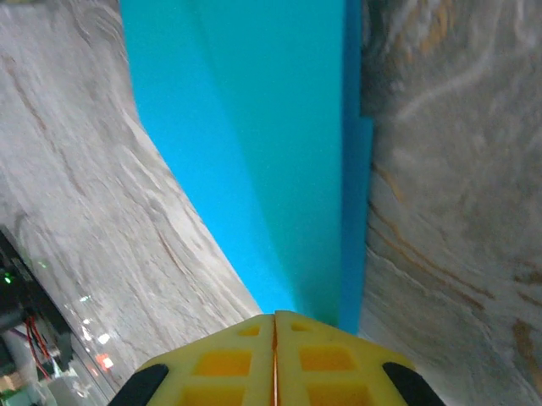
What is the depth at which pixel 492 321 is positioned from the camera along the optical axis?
2.81 inches

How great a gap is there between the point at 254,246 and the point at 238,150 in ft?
0.093

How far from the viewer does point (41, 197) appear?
25.3cm

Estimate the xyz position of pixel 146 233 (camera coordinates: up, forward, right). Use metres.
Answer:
(-0.015, 0.160, -0.061)

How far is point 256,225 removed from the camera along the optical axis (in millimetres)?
94

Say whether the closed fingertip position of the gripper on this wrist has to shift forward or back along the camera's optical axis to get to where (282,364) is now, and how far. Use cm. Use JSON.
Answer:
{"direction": "back", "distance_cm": 2.9}

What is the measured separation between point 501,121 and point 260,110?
0.050m

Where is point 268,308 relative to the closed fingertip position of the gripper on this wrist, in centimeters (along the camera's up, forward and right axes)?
(0.1, 1.4, -0.2)

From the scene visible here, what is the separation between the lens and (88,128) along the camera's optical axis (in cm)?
17.1

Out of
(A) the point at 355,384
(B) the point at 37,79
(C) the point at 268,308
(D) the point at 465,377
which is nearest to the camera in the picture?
(A) the point at 355,384

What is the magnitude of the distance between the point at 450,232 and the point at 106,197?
0.550 feet

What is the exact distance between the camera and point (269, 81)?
0.076m

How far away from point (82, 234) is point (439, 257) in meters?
0.219

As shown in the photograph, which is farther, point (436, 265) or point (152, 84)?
point (152, 84)

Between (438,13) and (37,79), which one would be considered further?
(37,79)

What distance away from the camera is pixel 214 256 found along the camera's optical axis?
13.0 cm

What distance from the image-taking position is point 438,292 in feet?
0.253

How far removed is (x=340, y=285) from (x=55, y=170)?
0.217 meters

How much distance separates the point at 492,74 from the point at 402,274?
0.047 m

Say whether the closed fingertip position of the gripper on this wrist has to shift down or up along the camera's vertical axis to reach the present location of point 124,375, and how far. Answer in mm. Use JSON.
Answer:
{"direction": "down", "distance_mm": 93}

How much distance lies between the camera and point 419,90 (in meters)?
0.068

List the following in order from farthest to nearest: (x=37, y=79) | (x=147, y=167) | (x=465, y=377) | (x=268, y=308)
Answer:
1. (x=37, y=79)
2. (x=147, y=167)
3. (x=268, y=308)
4. (x=465, y=377)

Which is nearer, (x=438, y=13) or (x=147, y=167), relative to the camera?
(x=438, y=13)

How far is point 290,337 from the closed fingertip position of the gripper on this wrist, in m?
0.019

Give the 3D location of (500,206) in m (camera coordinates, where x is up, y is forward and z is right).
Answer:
(-0.001, 0.065, 0.045)

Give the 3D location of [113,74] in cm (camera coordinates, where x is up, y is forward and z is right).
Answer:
(5.6, 14.2, -6.9)

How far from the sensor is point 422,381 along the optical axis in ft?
0.188
